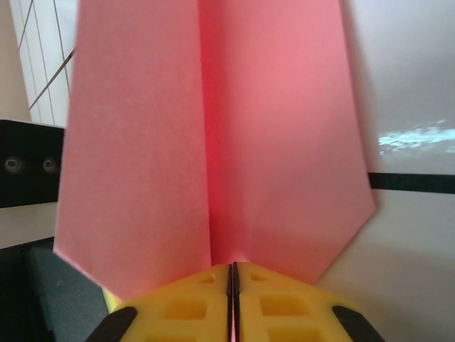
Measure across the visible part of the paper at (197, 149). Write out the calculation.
Real span ≈ 8.0 cm
Edge pixels: (65, 149), (360, 149)
Apparent span = 360 - 65 = 295 px
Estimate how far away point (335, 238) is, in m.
0.077
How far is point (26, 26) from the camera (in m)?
0.389
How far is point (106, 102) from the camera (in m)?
0.083
